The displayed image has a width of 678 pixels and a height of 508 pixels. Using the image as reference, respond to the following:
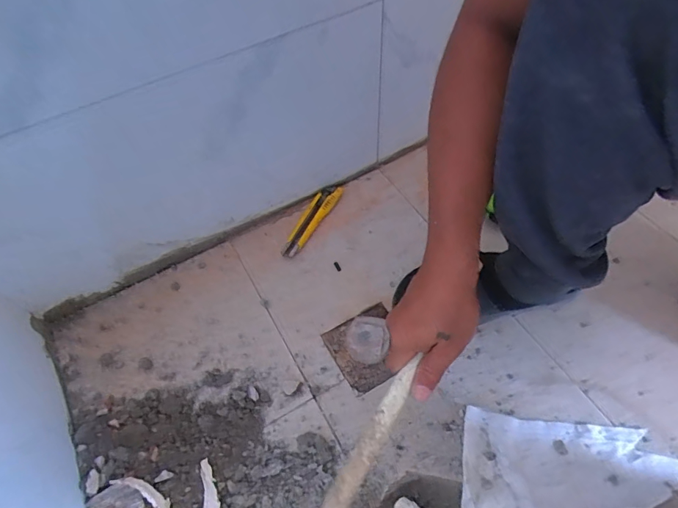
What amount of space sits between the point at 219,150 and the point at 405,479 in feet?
1.556

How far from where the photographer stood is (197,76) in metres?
0.454

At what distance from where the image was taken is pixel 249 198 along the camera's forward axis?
0.657 metres

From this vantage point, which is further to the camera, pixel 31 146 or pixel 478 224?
pixel 31 146

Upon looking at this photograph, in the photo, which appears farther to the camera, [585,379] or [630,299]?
[630,299]

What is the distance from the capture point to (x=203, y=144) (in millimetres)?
523

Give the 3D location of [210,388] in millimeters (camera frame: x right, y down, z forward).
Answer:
(-175, 183, 560)

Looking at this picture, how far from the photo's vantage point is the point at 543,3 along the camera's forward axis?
0.241 meters

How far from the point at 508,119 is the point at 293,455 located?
0.437 m

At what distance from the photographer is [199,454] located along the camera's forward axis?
500mm

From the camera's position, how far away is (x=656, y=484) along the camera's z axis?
0.466 metres

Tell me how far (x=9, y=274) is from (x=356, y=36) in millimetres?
552

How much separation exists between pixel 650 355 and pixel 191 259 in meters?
0.689

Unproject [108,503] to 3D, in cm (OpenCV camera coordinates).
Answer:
(-26.6, 28.8, 47.6)

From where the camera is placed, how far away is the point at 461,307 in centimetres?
38.1

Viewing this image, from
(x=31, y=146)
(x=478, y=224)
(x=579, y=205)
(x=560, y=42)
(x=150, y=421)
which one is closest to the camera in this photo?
(x=560, y=42)

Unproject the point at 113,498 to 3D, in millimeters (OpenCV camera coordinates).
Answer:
(-262, 283, 478)

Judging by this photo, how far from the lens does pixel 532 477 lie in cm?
47.6

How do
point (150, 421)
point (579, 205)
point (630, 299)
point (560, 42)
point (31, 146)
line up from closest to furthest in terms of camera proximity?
point (560, 42) → point (579, 205) → point (31, 146) → point (150, 421) → point (630, 299)

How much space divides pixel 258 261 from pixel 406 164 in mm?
327

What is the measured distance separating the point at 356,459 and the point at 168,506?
0.835ft

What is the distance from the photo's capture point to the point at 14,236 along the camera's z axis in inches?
20.24
